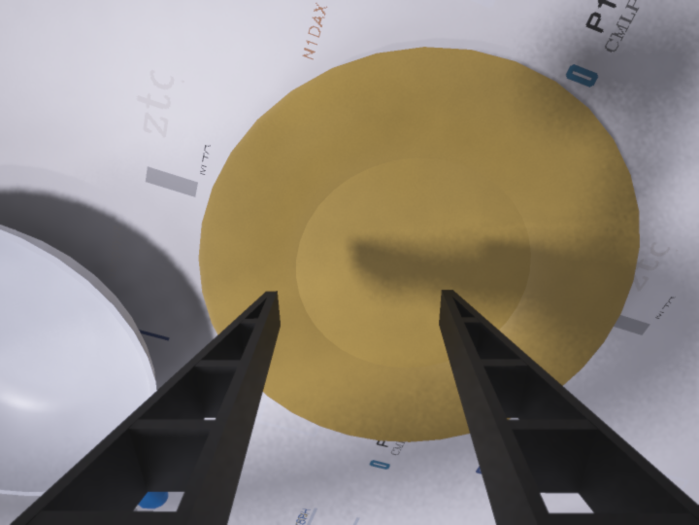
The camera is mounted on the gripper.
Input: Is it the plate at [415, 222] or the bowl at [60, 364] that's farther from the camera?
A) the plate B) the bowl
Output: B
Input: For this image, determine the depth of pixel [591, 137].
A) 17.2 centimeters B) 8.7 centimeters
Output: A
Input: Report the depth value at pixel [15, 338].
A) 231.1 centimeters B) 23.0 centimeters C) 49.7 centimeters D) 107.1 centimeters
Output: B
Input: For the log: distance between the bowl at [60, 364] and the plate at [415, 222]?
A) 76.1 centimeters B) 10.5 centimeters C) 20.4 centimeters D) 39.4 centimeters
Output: C
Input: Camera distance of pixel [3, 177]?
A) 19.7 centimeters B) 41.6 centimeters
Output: A
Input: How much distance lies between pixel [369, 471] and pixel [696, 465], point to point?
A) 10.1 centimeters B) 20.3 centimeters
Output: B
